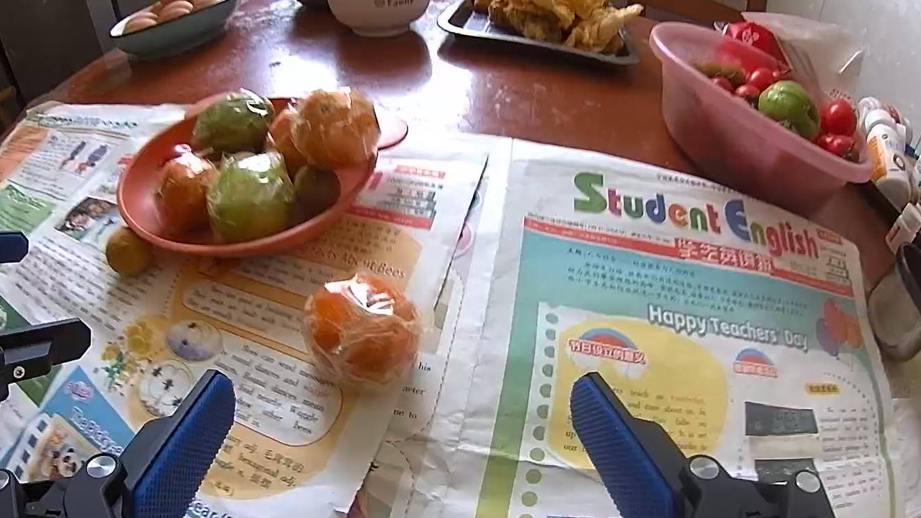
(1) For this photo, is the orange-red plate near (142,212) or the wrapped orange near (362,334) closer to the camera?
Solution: wrapped orange
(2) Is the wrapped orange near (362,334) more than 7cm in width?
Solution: No
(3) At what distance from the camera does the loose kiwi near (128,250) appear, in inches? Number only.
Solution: 7.3
